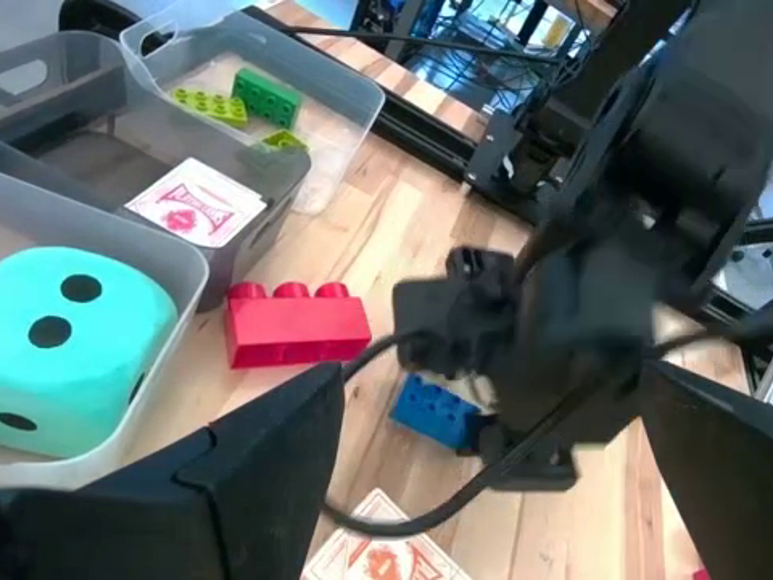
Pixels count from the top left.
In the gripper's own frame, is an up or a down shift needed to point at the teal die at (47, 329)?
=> Down.
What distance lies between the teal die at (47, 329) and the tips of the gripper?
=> 233 mm.
